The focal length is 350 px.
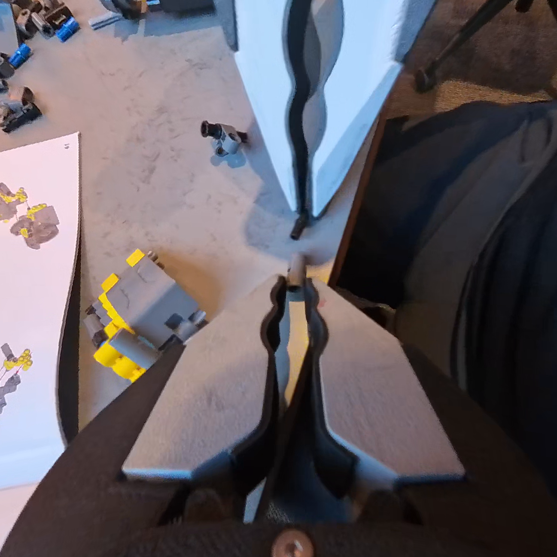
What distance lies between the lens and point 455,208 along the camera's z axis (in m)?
0.26

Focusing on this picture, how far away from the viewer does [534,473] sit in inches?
2.29

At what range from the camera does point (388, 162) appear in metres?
0.31

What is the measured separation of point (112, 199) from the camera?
0.632ft

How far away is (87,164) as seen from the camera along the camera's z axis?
0.672ft

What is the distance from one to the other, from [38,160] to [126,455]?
205 mm

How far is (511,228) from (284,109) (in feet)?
0.51

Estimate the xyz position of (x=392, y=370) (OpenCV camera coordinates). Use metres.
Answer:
(0.029, 0.024, 0.084)

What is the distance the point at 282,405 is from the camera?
136 millimetres

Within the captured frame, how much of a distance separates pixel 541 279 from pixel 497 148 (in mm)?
148

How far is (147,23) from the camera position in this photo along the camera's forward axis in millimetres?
244

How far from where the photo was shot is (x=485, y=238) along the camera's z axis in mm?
237

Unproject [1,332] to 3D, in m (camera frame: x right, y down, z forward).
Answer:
(-0.121, 0.025, 0.159)

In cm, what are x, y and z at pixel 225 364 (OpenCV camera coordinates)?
(-1.3, 2.3, 8.8)

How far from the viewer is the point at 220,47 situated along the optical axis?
225 millimetres
